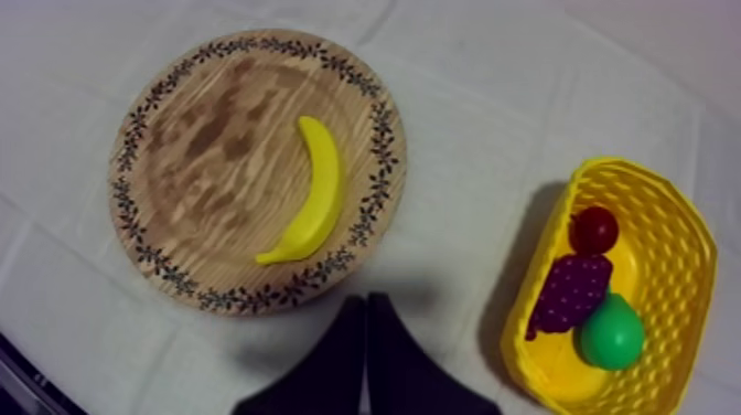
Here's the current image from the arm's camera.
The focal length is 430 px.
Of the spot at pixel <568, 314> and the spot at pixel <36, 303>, the spot at pixel <36, 303> is lower.
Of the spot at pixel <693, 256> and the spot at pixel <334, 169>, the spot at pixel <334, 169> is lower.
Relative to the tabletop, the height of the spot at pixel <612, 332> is 5 cm.
